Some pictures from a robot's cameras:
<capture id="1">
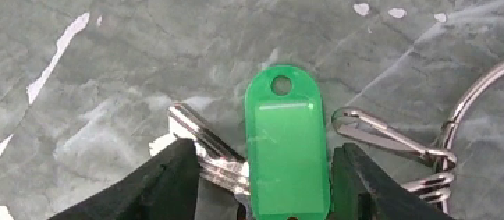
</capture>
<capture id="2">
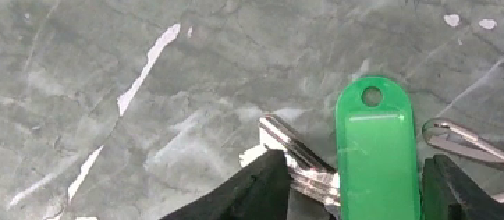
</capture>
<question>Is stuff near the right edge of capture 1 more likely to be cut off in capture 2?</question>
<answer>Yes.</answer>
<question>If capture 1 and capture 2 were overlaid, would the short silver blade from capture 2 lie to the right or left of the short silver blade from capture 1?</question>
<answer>Right.</answer>
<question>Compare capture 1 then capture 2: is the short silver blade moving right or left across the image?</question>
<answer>Right.</answer>
